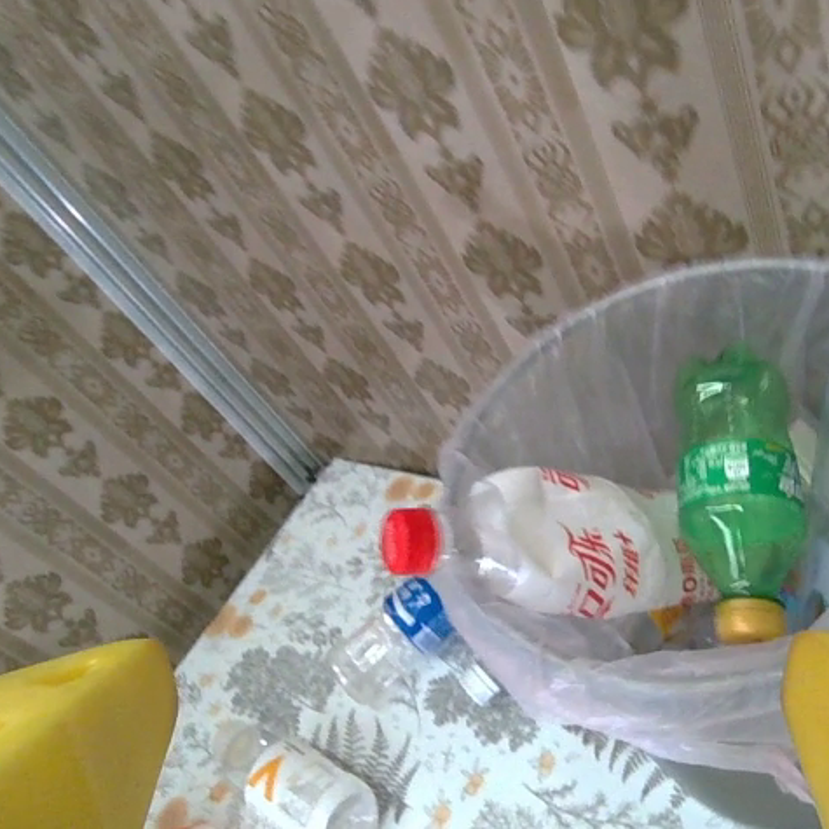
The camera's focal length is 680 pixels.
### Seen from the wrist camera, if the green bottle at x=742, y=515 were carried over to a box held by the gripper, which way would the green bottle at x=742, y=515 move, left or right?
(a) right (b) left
(b)

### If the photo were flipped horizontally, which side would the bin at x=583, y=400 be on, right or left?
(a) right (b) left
(b)

